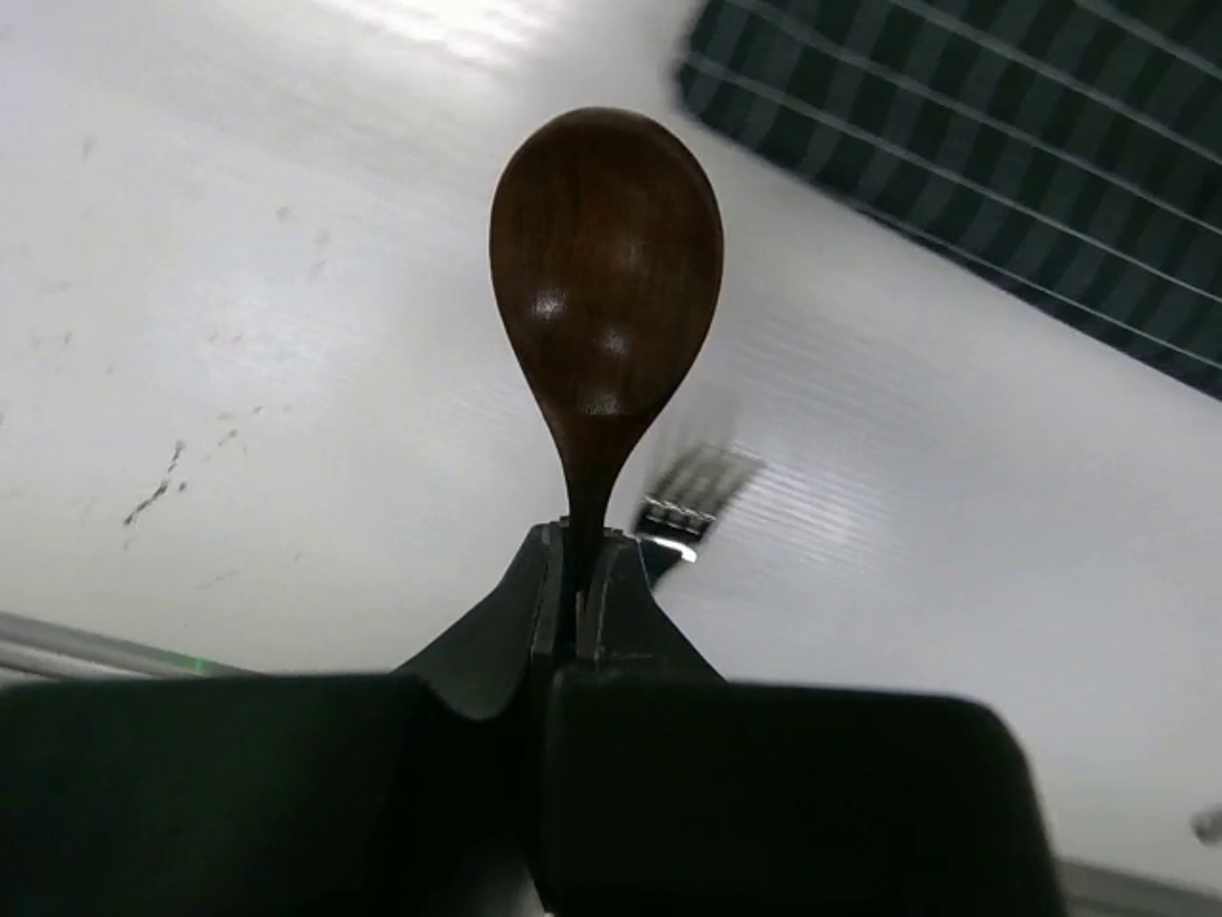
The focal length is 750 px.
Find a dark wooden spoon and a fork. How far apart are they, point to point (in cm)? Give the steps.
Dark wooden spoon: pixel (604, 249), depth ≈ 10.8 cm
Fork: pixel (697, 486), depth ≈ 25.0 cm
Offset in the image plane ≈ 4.8 cm
Depth offset = 25.0 - 10.8 = 14.2 cm
Total distance = √(offset in the image plane² + depth offset²) = √(4.8² + 14.2²) = 15.0 cm
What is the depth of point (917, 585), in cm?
27.4
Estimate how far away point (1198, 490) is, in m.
0.261
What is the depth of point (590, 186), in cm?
10.5
